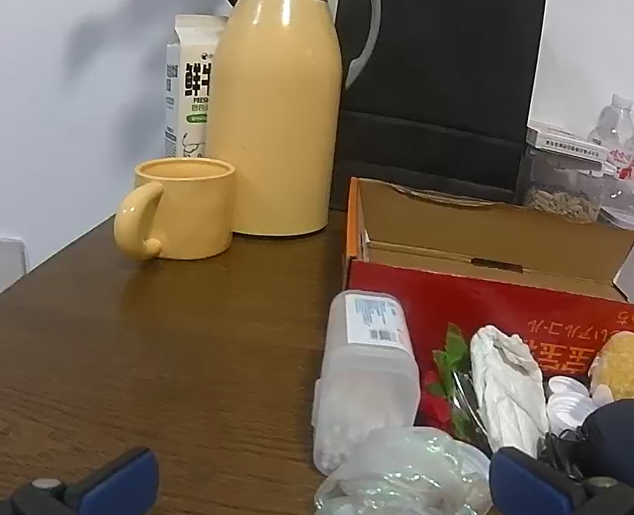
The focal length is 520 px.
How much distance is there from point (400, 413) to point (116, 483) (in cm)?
13.8

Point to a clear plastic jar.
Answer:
(368, 375)

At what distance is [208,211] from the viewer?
1.523 ft

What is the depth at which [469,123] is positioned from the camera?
2.031 ft

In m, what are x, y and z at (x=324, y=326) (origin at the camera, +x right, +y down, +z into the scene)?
(0.006, 0.050, 0.378)

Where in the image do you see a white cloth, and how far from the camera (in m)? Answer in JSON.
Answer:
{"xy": [504, 389], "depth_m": 0.245}

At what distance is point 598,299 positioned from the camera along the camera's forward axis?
0.982 ft

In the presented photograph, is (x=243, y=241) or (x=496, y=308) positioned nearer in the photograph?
(x=496, y=308)

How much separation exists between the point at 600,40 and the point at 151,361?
0.737 m

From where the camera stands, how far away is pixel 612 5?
2.046ft

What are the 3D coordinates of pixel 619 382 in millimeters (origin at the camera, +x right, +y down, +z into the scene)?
(183, 71, 269)

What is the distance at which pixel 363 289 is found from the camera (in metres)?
0.311

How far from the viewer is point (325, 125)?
53.6cm

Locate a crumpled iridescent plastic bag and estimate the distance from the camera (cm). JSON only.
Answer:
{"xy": [399, 507], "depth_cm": 16.4}

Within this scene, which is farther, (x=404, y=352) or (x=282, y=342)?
(x=282, y=342)

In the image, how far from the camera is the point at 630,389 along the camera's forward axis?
0.264 meters

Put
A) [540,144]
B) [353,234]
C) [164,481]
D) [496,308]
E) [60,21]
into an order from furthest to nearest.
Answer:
[60,21], [540,144], [353,234], [496,308], [164,481]

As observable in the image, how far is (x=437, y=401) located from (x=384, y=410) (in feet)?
0.162

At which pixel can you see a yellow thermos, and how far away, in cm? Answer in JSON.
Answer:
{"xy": [281, 102], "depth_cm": 49.9}

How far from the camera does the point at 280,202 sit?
530 millimetres

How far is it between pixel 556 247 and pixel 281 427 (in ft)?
1.291

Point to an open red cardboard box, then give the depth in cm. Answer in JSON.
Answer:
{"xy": [539, 305], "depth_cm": 30.4}
